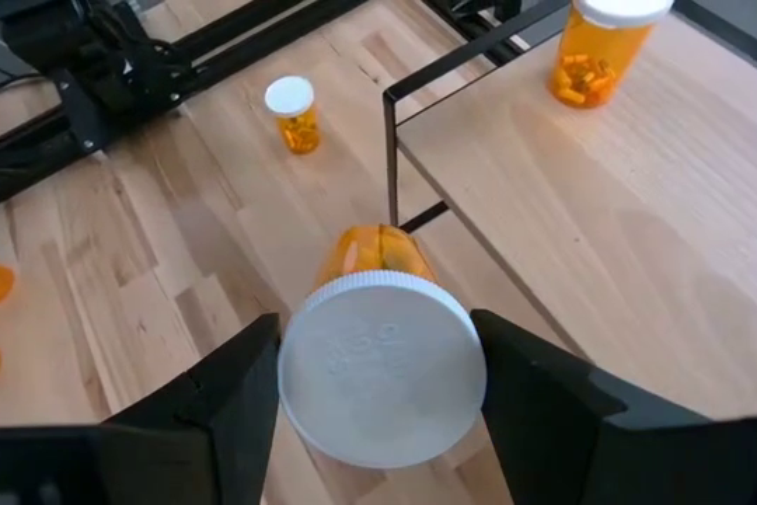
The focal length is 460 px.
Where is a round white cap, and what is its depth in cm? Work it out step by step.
Pixel: (290, 90)
Endpoints: (265, 96), (313, 96)
Span in pixels = 313 − 265 = 48 px
Actual span ≈ 4.4 cm
Depth = focal length × actual span ÷ span in pixels = 460 × 4.4 ÷ 48 = 42.2 cm
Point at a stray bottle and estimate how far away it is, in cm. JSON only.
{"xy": [609, 23], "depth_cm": 21.7}
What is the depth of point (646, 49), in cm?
28.0
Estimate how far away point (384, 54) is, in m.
0.511
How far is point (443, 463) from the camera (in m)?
0.335
